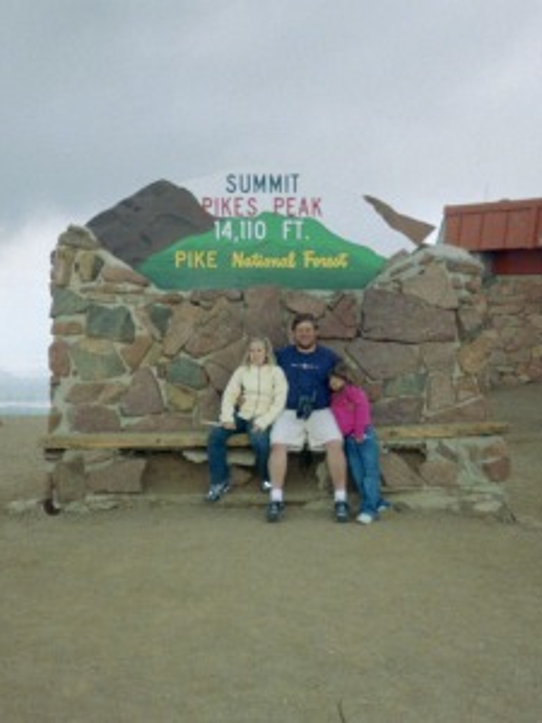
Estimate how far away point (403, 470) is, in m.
5.53
